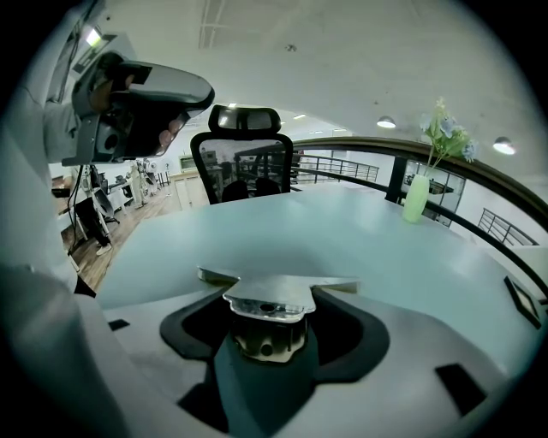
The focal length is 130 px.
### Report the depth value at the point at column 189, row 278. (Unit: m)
It's about 0.124 m away.

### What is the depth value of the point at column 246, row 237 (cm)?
About 19.7 cm from the camera.

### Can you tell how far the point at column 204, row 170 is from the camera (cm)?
Around 50.5 cm.

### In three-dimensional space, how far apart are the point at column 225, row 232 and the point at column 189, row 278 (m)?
~0.099 m

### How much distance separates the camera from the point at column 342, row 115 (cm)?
It's roughly 279.6 cm from the lens.

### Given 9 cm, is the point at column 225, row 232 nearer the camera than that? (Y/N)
N

